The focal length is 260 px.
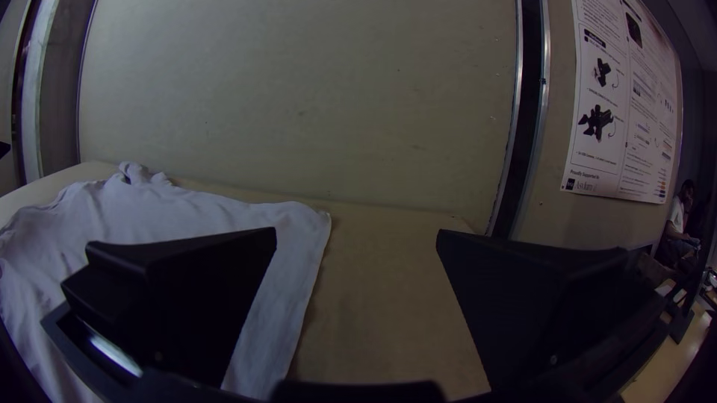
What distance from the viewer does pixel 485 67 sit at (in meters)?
0.51

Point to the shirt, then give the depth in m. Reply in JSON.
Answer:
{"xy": [295, 268], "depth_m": 0.307}

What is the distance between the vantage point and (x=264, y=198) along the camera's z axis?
20.94 inches

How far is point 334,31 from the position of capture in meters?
0.51

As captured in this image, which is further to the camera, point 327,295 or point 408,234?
point 408,234

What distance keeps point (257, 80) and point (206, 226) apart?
342mm

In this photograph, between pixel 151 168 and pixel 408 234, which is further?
pixel 151 168

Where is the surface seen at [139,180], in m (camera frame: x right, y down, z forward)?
(-0.560, 0.026, 0.483)

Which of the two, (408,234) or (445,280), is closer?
(445,280)

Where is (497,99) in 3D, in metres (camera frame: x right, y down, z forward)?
(0.331, -0.167, 0.527)

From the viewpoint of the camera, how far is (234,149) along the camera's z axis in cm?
56.4

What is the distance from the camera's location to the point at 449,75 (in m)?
0.52

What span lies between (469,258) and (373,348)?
0.602 feet

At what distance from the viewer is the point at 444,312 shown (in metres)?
0.25

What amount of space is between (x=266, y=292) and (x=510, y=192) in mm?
590

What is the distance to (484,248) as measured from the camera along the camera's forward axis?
0.235 ft

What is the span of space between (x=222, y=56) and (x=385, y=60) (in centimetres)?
38.8

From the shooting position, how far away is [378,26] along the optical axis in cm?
50.2
